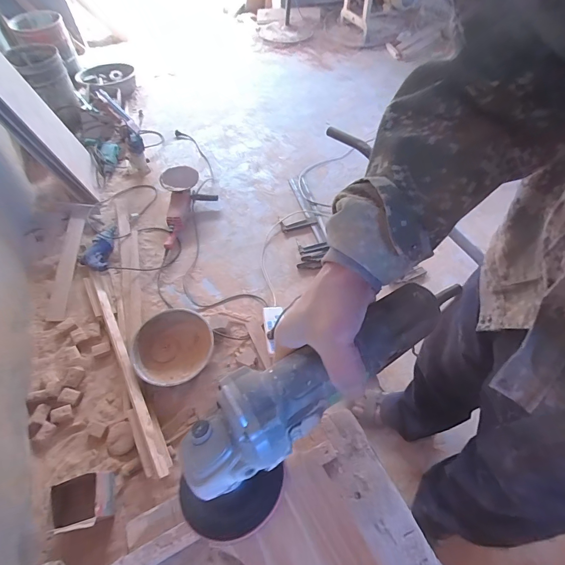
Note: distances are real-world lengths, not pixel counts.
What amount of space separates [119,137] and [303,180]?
39.39 inches

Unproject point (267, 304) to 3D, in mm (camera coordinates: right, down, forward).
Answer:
(-58, 88, 1339)

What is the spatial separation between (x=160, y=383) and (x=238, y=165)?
117.4 centimetres

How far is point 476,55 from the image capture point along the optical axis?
10.49 inches

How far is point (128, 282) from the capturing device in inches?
53.69

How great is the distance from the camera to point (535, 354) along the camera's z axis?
41.2 centimetres

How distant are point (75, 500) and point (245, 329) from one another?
676mm

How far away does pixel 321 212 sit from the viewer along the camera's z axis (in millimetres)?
1541

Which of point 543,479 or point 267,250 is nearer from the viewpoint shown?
point 543,479

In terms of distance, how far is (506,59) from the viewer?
0.258m

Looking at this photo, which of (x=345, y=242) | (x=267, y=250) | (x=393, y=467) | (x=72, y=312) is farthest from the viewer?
(x=267, y=250)

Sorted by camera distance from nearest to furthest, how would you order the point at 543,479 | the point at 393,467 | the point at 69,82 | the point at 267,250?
the point at 543,479
the point at 393,467
the point at 267,250
the point at 69,82

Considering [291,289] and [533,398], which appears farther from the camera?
[291,289]

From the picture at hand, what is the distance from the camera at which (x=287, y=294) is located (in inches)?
52.35

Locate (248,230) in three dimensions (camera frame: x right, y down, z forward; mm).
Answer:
(-159, -242, 1577)

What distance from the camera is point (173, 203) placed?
1.516m

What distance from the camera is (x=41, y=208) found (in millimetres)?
1661

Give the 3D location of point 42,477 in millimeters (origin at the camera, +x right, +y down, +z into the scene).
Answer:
(-693, 561, 983)

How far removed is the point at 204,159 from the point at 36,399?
1344 mm

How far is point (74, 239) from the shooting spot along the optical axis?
1471 millimetres

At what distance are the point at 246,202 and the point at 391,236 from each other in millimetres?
1429

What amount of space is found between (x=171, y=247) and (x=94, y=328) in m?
0.438
